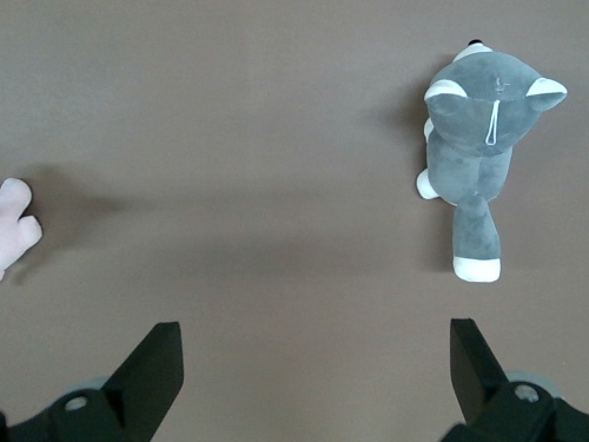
How far forward is the grey husky plush, measured from the fingertips along where the gripper points?
A: 0.568 meters
B: 2.095 meters
C: 0.295 meters
D: 1.091 meters
C
Calculate the gripper-frame translation, excluding approach, that aligns the gripper with the grey husky plush.
A: 0.152 meters to the right / 0.086 meters up
B: 0.152 meters to the right / 0.086 meters down
C: 0.152 meters to the left / 0.086 meters up
D: 0.152 meters to the left / 0.086 meters down
A
